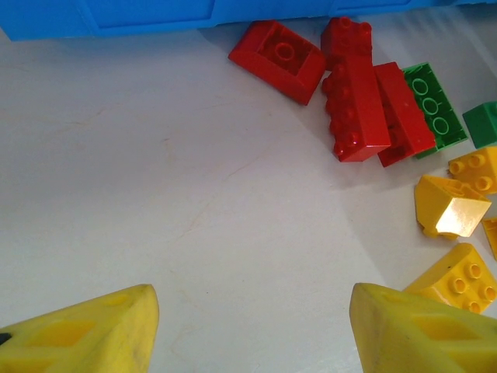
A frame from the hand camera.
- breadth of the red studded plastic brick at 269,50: 3.7 centimeters
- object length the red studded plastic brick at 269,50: 5.8 centimeters
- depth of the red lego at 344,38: 21.1 centimeters
